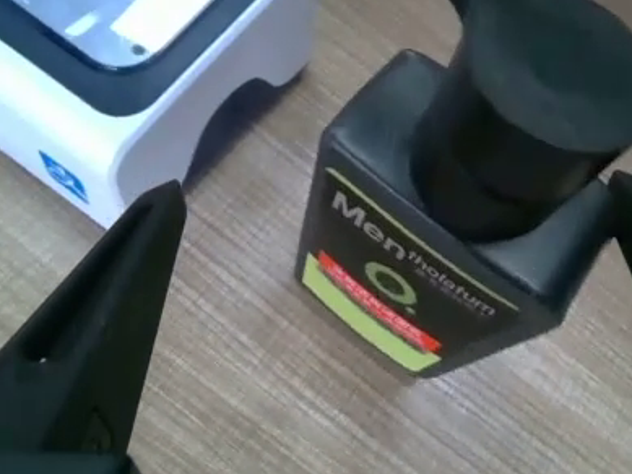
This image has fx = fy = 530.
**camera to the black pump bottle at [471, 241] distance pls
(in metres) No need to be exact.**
Approx. 0.11m

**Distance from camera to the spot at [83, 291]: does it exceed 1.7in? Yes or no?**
Yes

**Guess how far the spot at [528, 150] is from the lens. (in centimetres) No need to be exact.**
Approx. 8cm

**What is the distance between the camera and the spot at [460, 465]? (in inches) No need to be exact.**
Approx. 8in

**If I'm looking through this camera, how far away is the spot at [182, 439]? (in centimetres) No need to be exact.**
Approx. 18cm

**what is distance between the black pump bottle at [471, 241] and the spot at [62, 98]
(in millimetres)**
Approx. 121mm

